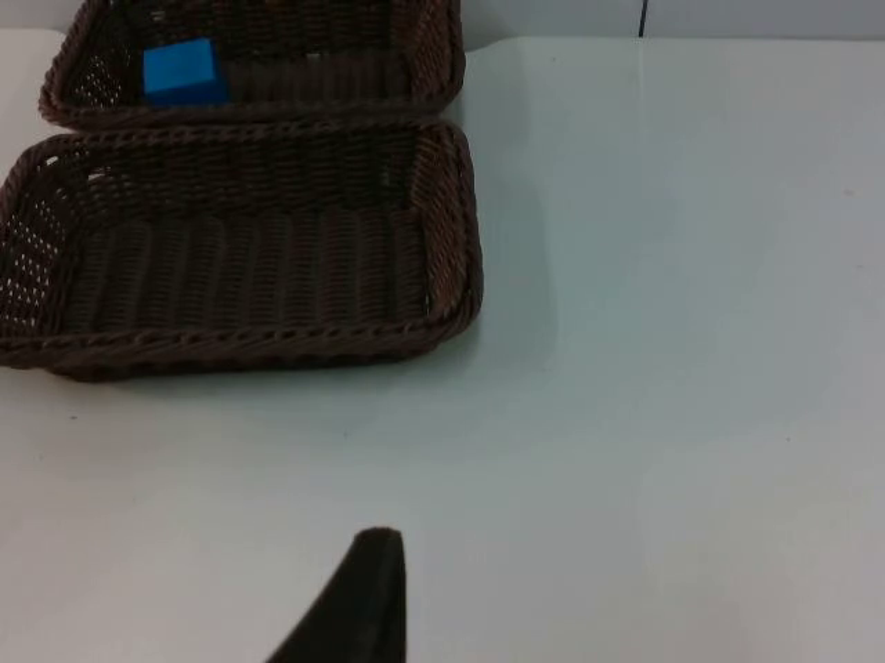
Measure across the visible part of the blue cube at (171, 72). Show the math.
Real span ≈ 5.4 cm
Edge pixels: (143, 74), (218, 71)
Span in the image = √((218 − 143)² + (74 − 71)²) = 75 px
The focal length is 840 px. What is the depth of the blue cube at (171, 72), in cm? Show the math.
Distance = focal length × real span ÷ span in the image = 840 × 5.4 ÷ 75 = 60.5 cm
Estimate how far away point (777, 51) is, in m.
0.705
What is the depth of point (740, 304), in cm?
52.5
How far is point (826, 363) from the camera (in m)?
0.492
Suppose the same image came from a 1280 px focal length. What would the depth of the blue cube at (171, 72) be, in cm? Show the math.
Distance = focal length × real span ÷ span in the image = 1280 × 5.4 ÷ 75 = 92.2 cm
